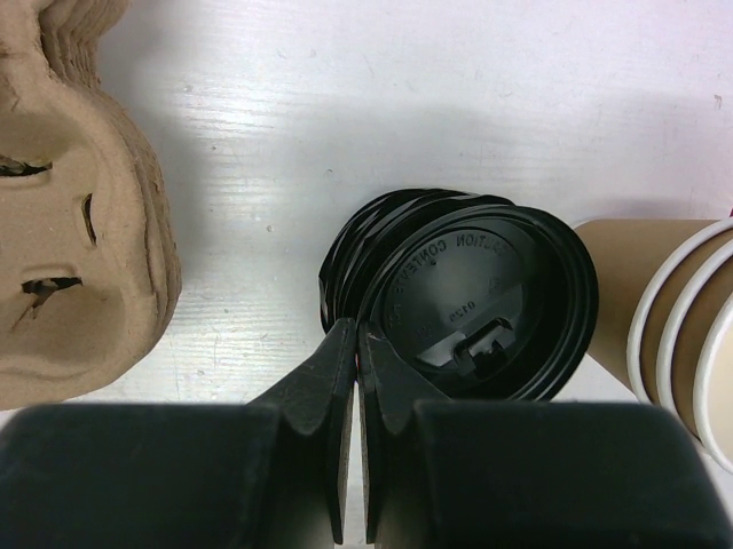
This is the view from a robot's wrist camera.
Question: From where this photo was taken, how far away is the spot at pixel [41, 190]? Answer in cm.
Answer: I'd estimate 16.7 centimeters.

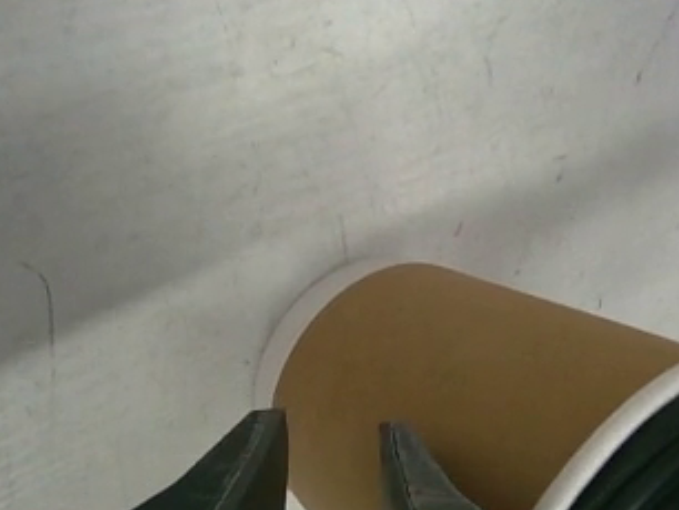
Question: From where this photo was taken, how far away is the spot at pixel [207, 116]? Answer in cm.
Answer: I'd estimate 17.3 centimeters.

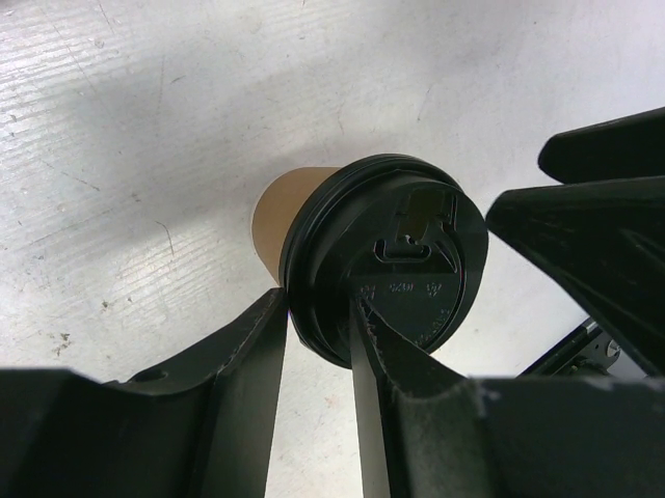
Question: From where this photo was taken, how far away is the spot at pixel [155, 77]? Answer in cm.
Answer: I'd estimate 18.6 centimeters.

